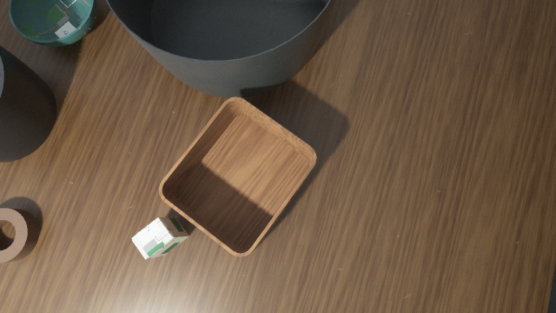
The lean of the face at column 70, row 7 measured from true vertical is 90 deg.
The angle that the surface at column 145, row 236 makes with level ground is 0 deg.
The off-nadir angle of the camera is 11 deg.
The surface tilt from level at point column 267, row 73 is 86 deg.
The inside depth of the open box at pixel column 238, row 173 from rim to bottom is 0.052 m.
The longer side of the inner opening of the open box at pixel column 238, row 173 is 0.121 m.
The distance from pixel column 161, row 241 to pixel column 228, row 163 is 0.112 m.
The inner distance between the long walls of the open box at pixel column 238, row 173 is 0.104 m.
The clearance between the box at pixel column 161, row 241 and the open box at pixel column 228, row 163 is 0.014 m.
